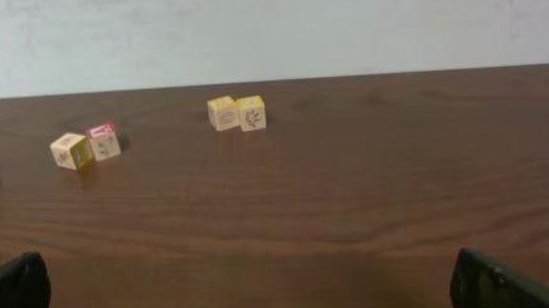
> To push the pale end block at pixel column 222, row 107 away from the tree cube at pixel column 71, row 148, should I put my hand on the left or right side of the pale end block at pixel column 222, row 107, as seen from the camera?
(A) right (B) left
B
> When the pale end block at pixel column 222, row 107 and the tree cube at pixel column 71, row 148 are slid together sideways, which edge of the tree cube at pixel column 71, row 148 makes contact, left or right?
(A) right (B) left
A
